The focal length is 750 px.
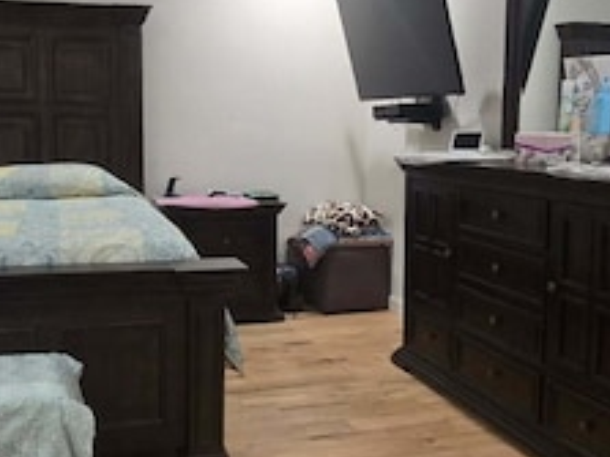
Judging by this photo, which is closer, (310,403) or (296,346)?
(310,403)

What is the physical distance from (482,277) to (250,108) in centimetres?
230

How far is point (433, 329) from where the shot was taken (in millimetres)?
3327

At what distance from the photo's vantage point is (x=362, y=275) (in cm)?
455

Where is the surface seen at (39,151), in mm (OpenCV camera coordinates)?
(-1493, -429, 4133)

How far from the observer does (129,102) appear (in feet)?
13.9

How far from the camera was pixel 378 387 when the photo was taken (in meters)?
3.30

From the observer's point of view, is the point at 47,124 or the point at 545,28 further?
the point at 47,124

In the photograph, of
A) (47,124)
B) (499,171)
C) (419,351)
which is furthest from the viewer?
(47,124)

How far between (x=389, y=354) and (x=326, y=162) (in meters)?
1.64

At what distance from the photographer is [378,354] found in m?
3.76

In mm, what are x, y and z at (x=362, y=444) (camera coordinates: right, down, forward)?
(196, 767, 2719)

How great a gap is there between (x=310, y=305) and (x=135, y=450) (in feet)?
7.63

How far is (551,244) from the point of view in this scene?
255cm

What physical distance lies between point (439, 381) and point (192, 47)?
8.33ft

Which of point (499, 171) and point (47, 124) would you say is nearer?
point (499, 171)

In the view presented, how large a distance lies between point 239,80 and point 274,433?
258 cm

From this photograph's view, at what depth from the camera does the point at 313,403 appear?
122 inches

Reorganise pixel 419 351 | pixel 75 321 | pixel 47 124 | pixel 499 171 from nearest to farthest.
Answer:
pixel 75 321 < pixel 499 171 < pixel 419 351 < pixel 47 124

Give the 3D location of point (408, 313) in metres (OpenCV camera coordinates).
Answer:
(0.47, 0.39, 3.52)

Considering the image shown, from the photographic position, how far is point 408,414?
9.86 feet

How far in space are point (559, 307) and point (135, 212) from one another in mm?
1657

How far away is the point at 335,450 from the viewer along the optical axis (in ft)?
8.74
